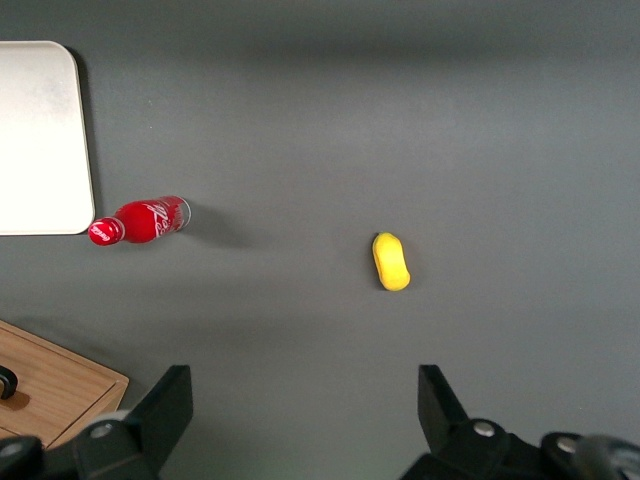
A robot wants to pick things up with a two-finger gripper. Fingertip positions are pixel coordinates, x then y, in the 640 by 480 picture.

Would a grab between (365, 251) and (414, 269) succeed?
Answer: Yes

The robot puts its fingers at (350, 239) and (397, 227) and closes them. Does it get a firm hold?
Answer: No

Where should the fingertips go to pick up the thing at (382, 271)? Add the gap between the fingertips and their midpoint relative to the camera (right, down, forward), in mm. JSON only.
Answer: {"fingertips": [[368, 267], [408, 255]], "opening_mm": 59, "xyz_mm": [92, 30, 560]}

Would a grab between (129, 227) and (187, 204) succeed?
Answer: No

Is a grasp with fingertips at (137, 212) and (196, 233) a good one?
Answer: No

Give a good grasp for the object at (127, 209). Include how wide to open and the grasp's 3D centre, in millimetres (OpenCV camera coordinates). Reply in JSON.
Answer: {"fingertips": [[117, 204], [132, 247]], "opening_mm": 49, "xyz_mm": [-218, -16, 419]}

